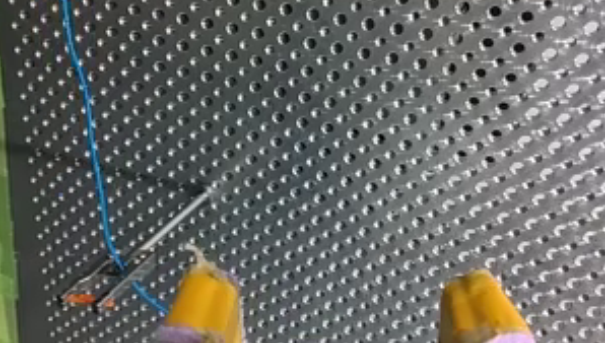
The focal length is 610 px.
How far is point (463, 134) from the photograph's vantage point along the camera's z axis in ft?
1.401

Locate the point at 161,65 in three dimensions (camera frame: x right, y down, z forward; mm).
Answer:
(-110, -82, 489)

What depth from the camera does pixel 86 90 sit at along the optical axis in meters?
0.486

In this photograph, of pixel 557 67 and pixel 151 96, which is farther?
pixel 151 96

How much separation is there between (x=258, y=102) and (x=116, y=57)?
0.406ft

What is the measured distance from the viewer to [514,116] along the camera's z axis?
410 mm

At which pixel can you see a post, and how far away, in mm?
(149, 242), 440 mm

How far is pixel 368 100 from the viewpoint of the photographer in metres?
0.441

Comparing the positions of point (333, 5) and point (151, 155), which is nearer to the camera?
point (333, 5)

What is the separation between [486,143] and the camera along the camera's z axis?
42.3cm

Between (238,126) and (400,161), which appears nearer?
(400,161)

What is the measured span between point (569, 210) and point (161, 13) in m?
0.332

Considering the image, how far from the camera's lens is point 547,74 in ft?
1.289

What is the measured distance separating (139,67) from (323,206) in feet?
0.595

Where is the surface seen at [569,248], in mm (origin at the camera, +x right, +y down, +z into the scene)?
(193, 56, 433)

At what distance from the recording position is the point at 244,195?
1.663ft

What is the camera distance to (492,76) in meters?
0.405

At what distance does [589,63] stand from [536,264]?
0.500 ft

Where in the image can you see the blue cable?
(90, 128)
